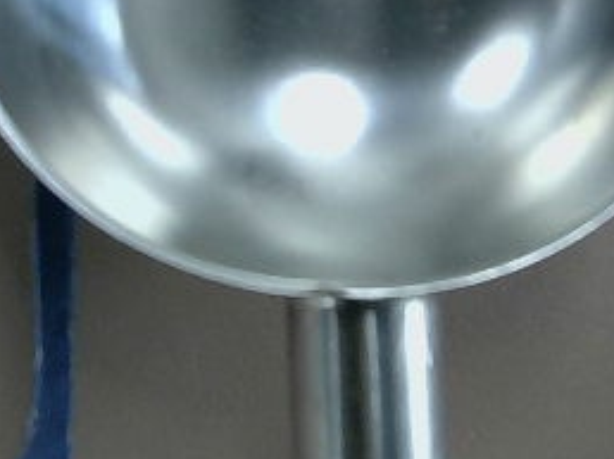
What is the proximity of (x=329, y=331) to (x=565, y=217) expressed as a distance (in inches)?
1.29

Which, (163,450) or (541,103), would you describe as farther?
(163,450)

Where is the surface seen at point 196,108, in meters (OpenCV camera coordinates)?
(-0.014, -0.015, 0.138)

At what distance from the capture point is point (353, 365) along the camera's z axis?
4.60 inches

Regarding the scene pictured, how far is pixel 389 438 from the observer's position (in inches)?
4.53

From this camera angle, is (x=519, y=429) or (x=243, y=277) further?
(x=519, y=429)

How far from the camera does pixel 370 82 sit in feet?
0.47

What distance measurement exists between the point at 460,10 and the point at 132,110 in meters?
0.05

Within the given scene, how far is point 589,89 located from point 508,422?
2.52 inches

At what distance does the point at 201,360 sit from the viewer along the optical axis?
0.584ft

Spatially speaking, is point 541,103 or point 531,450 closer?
point 541,103

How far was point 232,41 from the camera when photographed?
0.14 meters

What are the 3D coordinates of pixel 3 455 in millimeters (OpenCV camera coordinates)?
(-49, 37, 180)

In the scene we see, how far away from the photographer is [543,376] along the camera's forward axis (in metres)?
0.18

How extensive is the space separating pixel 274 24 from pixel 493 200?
0.122ft

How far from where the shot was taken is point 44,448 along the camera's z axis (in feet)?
0.59

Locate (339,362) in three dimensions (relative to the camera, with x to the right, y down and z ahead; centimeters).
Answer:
(0.3, 1.4, 11.8)

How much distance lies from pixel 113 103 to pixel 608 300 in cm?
8.8

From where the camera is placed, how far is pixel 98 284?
0.580 feet

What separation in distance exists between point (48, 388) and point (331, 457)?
77 millimetres

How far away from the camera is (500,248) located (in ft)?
0.42
